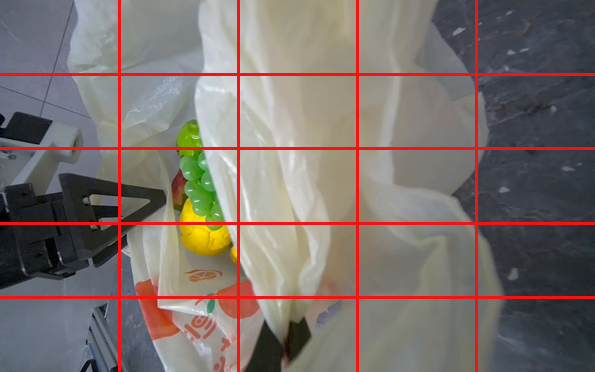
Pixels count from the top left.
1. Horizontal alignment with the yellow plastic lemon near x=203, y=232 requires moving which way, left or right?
left
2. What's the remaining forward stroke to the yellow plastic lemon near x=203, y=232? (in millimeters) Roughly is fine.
107 millimetres
